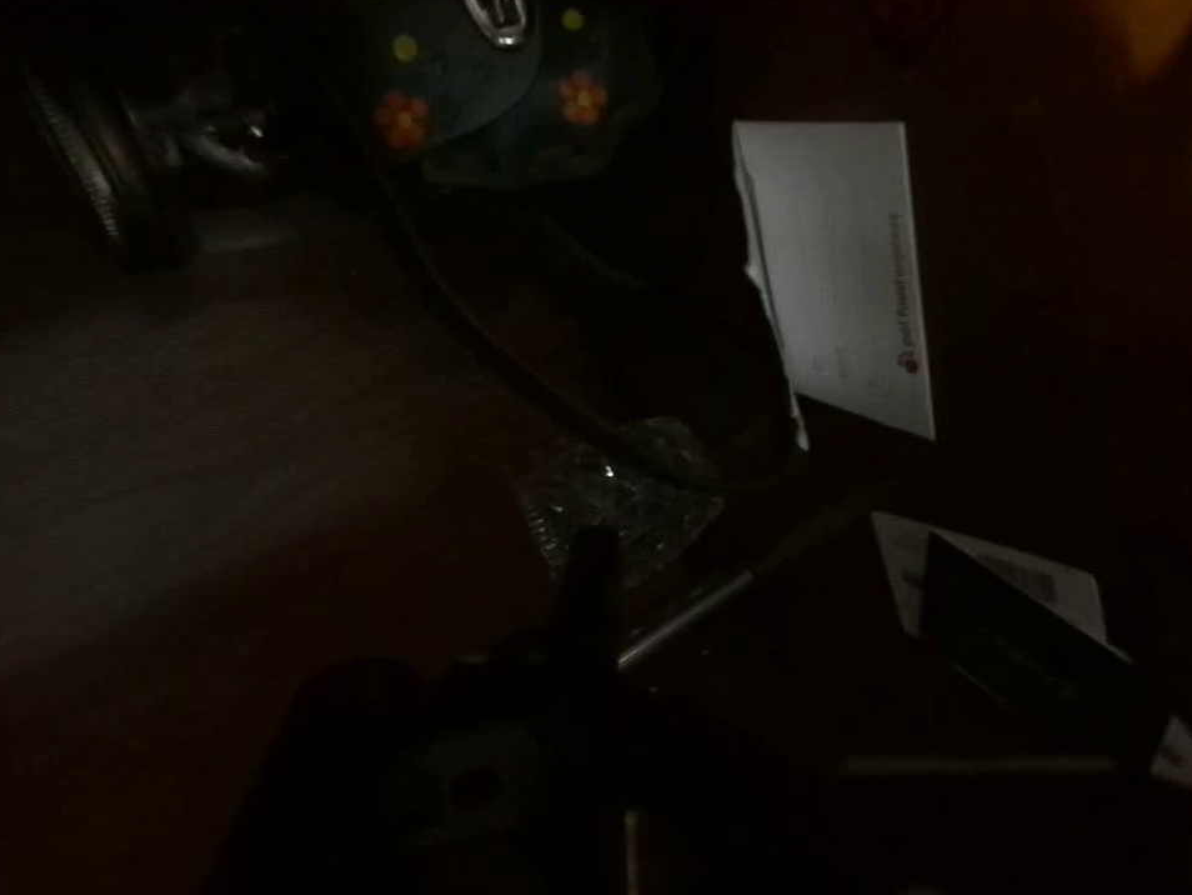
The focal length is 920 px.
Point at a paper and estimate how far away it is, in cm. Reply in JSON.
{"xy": [819, 171], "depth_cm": 25.5}
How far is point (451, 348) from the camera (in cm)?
38.9
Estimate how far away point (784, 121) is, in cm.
25.8
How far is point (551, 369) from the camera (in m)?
0.41
